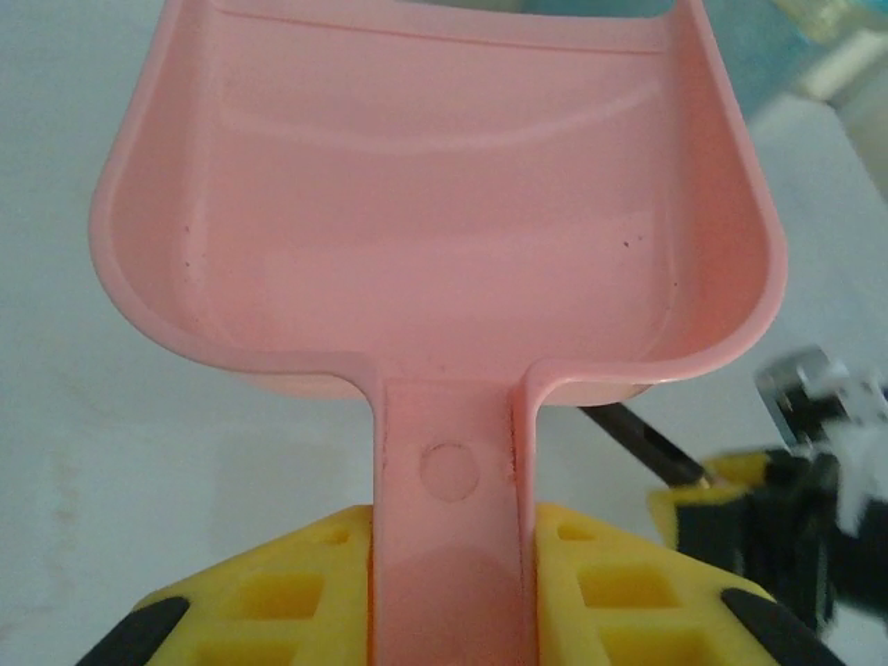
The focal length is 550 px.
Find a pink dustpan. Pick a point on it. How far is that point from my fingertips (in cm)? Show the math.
Where the fingertips would meet: pixel (453, 535), depth: about 9.4 cm
Pink dustpan: pixel (466, 215), depth: about 14.0 cm
Ahead = object depth - fingertip depth = 14.0 - 9.4 = 4.6 cm
Right of the fingertips: about 0.4 cm
Down from the fingertips: about -6.5 cm
Distance = sqrt(ahead^2 + right^2 + down^2) = sqrt(4.6^2 + 0.4^2 + (-6.5)^2) = 8.0 cm
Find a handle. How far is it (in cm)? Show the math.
Location: (451, 534)
Opposite edges: (373, 523), (522, 523)
Apparent size = 522 - 373 = 149 px
Real size: about 2.2 cm
Depth = focal length * real size / apparent size = 550 * 2.2 / 149 = 8.1 cm
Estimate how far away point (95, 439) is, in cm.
30.6
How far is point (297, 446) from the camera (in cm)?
34.2
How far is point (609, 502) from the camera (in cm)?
39.7
